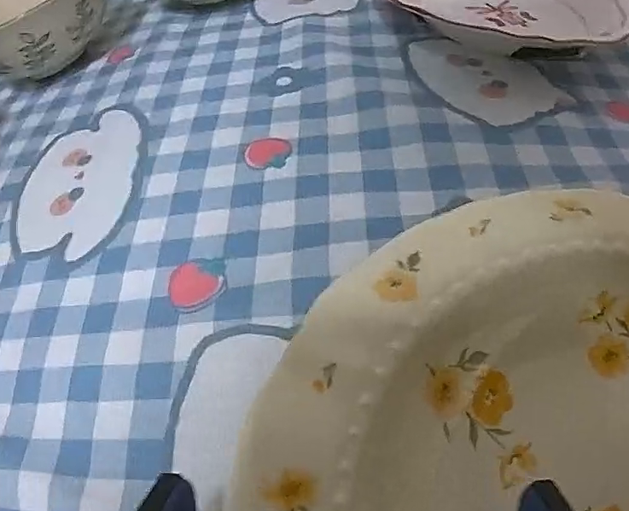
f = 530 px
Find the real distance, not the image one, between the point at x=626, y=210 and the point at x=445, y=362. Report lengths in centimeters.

Somewhere around 8.3 centimeters.

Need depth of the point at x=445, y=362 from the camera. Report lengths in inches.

About 5.5 inches from the camera.

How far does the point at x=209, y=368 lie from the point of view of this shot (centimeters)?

Approximately 18.1 centimeters.

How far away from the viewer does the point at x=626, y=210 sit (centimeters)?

Somewhere near 15.2 centimeters.

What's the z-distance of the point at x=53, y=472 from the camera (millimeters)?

Its depth is about 162 millimeters.

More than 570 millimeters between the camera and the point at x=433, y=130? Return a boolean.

false

